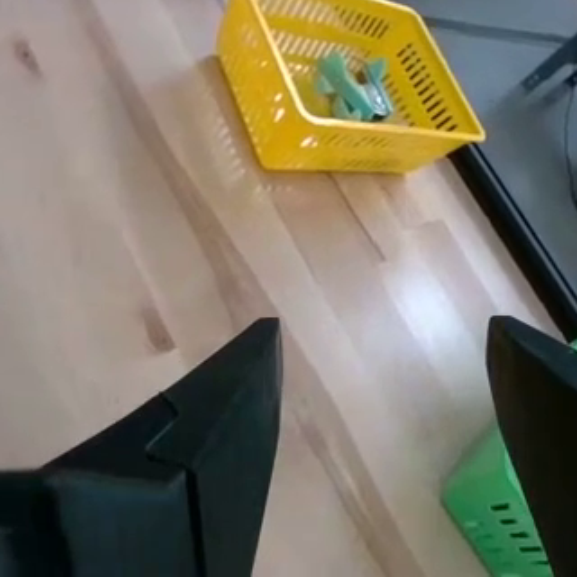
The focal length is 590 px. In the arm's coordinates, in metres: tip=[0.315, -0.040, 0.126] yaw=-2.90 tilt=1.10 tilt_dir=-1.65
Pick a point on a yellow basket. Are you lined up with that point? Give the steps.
Yellow basket: pixel (345, 91)
Spot straight below the gripper: (158, 510)
Gap right in the image ≈ 0.065 m
Gap up in the image ≈ 0.256 m
Image right, in the arm's axes = (cos(yaw), sin(yaw)) = (cos(-2.90), sin(-2.90)) = (-0.971, -0.239)
Image up, in the arm's axes = (-sin(yaw), cos(yaw)) = (0.239, -0.971)
Move = gap right × image right + gap up × image up = 0.065 × (-0.971, -0.239) + 0.256 × (0.239, -0.971) = (-0.002, -0.264) m
New position = tip + move = (0.315, -0.040) + (-0.002, -0.264) = (0.313, -0.304) m
Length of the move = √((-0.002)² + (-0.264)²) = 0.264 m
Lined up (within 0.02 m)? 0.264 ≥ 0.02, so no
